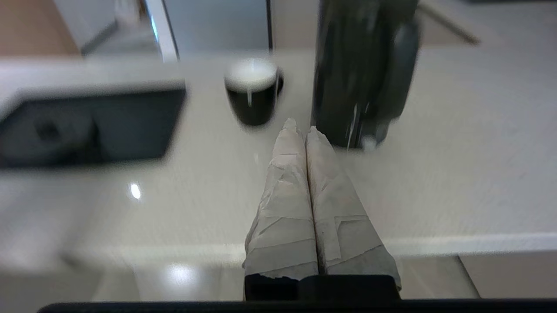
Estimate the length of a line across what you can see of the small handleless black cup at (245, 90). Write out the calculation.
Actual size ≈ 8.4 cm
Opposite edges: (226, 86), (277, 97)
Size in the image = √((277 - 226)² + (97 - 86)²) = 52 px
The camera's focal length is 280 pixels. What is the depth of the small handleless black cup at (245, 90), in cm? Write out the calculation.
Distance = focal length · actual size / size in the image = 280 · 8.4 / 52 = 45.2 cm
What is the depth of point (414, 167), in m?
0.417
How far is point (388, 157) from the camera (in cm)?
42.8
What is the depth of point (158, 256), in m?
0.322
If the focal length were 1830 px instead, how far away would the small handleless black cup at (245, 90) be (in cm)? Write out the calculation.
Distance = focal length · actual size / size in the image = 1830 · 8.4 / 52 = 295.6 cm
